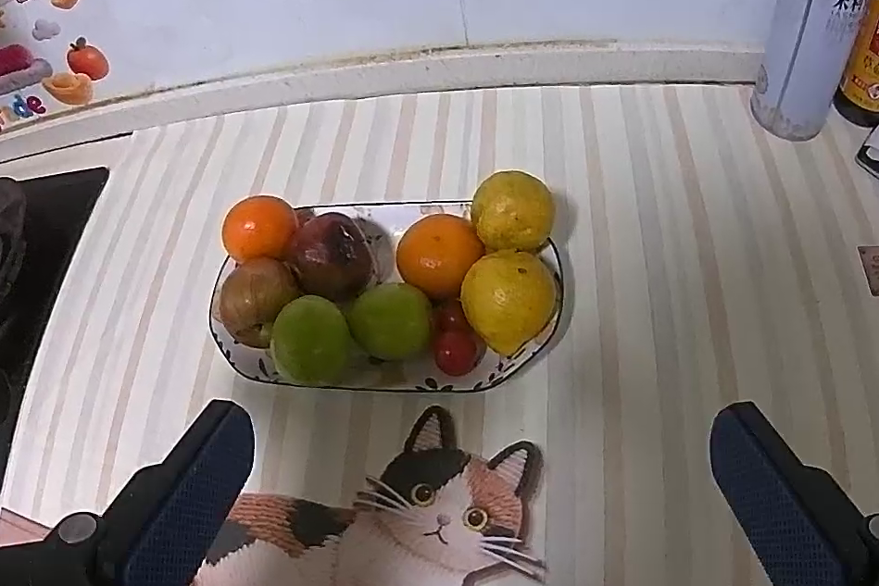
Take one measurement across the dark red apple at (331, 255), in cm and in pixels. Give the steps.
True span ≈ 6.4 cm
Edge pixels: (292, 243), (375, 270)
Span in pixels = √((375 - 292)² + (270 - 243)²) = 87 px
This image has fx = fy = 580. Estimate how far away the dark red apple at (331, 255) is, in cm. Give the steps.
Depth = focal length × true span / span in pixels = 580 × 6.4 / 87 = 42.7 cm
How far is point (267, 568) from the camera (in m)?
0.33
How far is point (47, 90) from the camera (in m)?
0.56
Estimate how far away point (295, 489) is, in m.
0.37
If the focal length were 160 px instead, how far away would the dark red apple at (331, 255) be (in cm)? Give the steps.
Depth = focal length × true span / span in pixels = 160 × 6.4 / 87 = 11.8 cm
